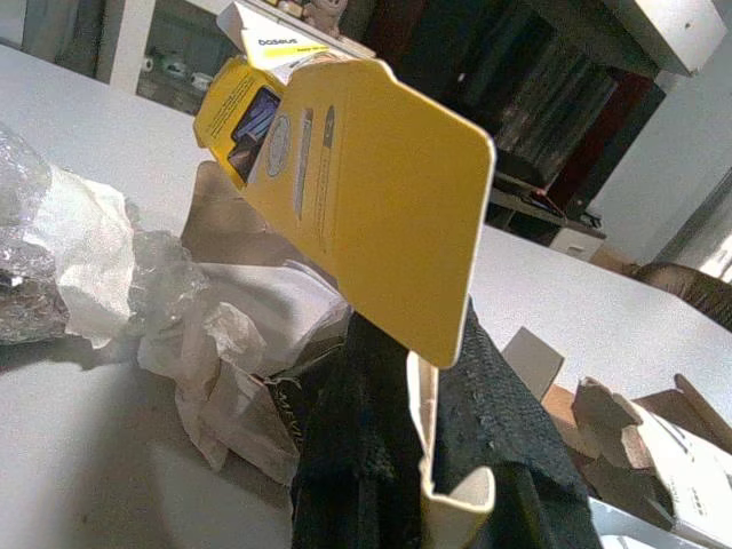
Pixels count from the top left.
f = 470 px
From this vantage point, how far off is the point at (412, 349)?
The point at (412, 349) sits about 63 millimetres away.
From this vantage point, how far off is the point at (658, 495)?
The point at (658, 495) sits about 225 millimetres away.
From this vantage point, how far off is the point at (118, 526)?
The point at (118, 526) sits about 137 millimetres away.
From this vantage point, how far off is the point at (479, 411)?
The point at (479, 411) sits about 61 millimetres away.
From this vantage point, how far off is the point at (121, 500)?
The point at (121, 500) sits about 144 millimetres away.
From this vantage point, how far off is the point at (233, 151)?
The point at (233, 151) sits about 168 millimetres away.
